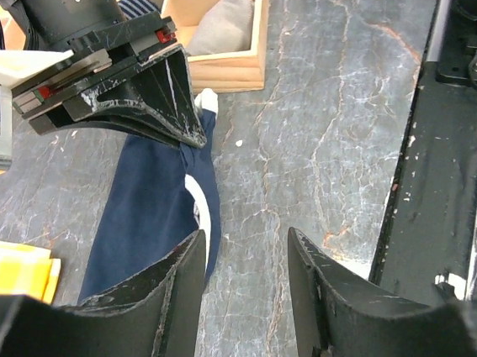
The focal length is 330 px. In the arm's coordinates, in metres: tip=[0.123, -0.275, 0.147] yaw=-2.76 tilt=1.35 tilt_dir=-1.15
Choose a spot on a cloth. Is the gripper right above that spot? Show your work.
Cloth: at (11, 269)
Where the gripper would land: (281, 294)
Gap right in the picture: about -0.260 m
Gap up in the picture: about 0.031 m
Picture right, in the arm's axes = (cos(yaw), sin(yaw)) = (cos(-2.76), sin(-2.76)) = (-0.928, -0.372)
Picture up, in the arm's axes = (-sin(yaw), cos(yaw)) = (0.372, -0.928)
Move = gap right * picture right + gap up * picture up = -0.260 * (-0.928, -0.372) + 0.031 * (0.372, -0.928) = (0.253, 0.068) m
Goal = tip + move = (0.123, -0.275) + (0.253, 0.068) = (0.376, -0.207) m
Distance to move = sqrt(0.253^2 + 0.068^2) = 0.262 m
Lined up (within 0.02 m)? 0.262 >= 0.02, so no
